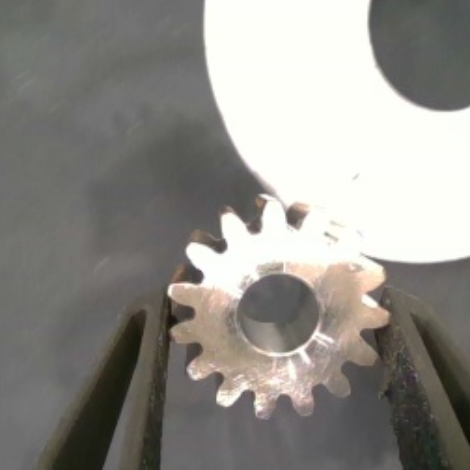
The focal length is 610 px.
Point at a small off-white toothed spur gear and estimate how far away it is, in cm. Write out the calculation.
Position in the image: (278, 355)
Edge pixels: (190, 241), (342, 371)
Apparent size = sqrt((342 - 190)^2 + (371 - 241)^2) = 200 px
Physical size: about 3.8 cm
Distance from the camera = focal length * physical size / apparent size = 610 * 3.8 / 200 = 11.6 cm
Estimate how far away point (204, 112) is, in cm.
18.3
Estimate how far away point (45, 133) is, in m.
0.18
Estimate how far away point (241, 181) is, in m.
0.19
